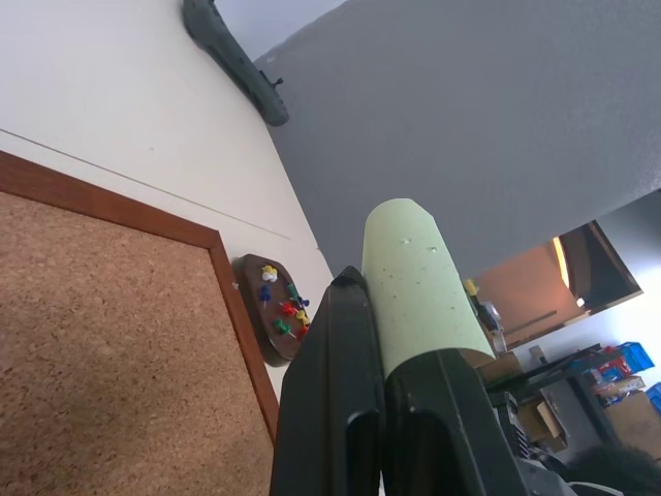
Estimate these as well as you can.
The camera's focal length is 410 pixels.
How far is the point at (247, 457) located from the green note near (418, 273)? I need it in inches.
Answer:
6.3 in
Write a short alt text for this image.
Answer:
A black gripper holding a curled pale green paper beside a cork board and colourful push pins.
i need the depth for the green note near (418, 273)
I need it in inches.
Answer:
3.3 in
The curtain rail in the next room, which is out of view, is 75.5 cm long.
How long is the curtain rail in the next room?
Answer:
The curtain rail is 75.5 cm long.
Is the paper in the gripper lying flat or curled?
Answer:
It is curled over into a rounded shape.
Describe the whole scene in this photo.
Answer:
A black gripper holds a curled piece of pale green paper near a wood-framed cork board on a white surface. A small dark holder with colourful push pins sits beside the board, and a dark green object lies near the top. A grey surface fills much of the upper right, with a cluttered area of boxes and other items in the background.
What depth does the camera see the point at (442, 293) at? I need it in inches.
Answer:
3.1 in
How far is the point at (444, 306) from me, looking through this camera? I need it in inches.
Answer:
3.0 in
